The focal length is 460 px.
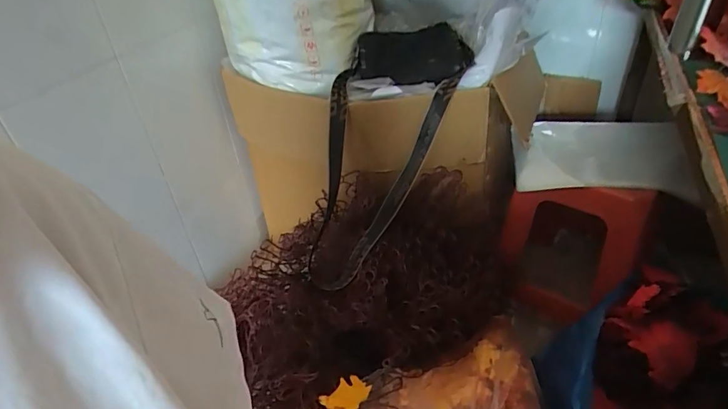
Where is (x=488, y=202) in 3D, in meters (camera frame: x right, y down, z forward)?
(0.311, -0.004, 1.139)

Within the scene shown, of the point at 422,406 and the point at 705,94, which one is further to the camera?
the point at 422,406

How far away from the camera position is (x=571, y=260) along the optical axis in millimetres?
1480

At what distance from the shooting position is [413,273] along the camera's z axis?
3.319 feet

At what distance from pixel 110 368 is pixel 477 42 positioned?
3.274ft

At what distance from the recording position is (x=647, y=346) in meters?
0.82

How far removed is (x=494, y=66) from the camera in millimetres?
946

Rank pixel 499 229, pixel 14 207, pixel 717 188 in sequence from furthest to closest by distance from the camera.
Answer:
pixel 499 229, pixel 717 188, pixel 14 207

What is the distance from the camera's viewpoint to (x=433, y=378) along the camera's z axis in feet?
2.84

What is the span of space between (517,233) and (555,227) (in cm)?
32.0

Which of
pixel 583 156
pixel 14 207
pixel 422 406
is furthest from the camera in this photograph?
pixel 583 156

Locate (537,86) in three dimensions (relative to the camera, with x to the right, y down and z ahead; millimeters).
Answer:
(420, -284, 1112)

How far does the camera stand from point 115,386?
18.4 centimetres

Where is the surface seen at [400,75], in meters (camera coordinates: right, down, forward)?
(0.074, -0.262, 0.945)

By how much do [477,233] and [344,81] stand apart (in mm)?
511

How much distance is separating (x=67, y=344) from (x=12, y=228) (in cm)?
4.6

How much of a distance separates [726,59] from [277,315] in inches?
35.89

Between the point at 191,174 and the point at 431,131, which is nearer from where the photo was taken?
the point at 431,131

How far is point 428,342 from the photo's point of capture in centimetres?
84.9

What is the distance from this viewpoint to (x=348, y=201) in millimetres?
1039

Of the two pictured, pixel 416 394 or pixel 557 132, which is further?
pixel 557 132

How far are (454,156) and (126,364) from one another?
2.958 ft

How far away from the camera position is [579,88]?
1318 millimetres
